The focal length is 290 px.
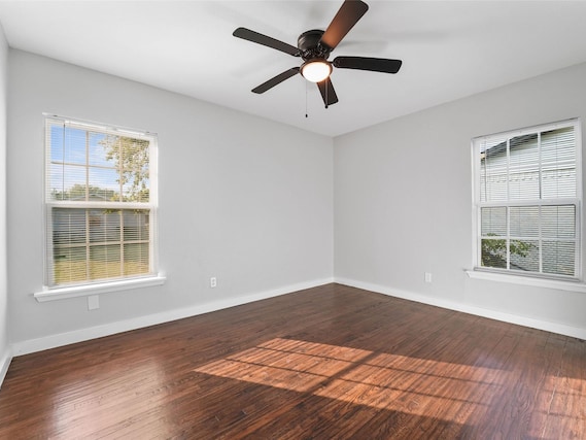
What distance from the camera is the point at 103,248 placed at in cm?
313

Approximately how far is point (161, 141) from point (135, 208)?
0.82m

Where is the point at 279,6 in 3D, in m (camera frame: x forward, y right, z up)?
(2.07, -0.09, 1.52)

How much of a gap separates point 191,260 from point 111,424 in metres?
2.03

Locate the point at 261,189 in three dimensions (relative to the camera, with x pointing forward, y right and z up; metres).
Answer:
(4.33, -0.46, 0.46)

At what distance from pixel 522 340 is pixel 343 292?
238 cm

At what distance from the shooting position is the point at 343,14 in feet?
5.73

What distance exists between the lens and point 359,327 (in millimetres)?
3162

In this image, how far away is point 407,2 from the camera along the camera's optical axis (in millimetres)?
1984

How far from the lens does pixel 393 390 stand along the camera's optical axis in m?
2.00

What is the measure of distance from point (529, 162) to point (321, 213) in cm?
300

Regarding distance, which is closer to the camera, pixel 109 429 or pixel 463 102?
pixel 109 429

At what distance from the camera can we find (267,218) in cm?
441

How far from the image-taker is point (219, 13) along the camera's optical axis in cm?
217

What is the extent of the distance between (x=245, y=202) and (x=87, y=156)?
1849 millimetres

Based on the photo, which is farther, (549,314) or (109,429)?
(549,314)

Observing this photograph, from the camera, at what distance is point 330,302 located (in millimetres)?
4101

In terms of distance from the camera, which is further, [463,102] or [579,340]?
[463,102]

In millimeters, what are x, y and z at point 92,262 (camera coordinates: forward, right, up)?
(3060, -2042, -431)

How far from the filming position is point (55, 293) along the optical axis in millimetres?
2771

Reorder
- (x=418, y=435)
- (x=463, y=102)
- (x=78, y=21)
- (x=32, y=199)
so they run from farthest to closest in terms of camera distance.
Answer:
(x=463, y=102), (x=32, y=199), (x=78, y=21), (x=418, y=435)

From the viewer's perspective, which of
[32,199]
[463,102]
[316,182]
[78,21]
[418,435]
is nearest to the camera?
[418,435]

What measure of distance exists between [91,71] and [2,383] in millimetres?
2793
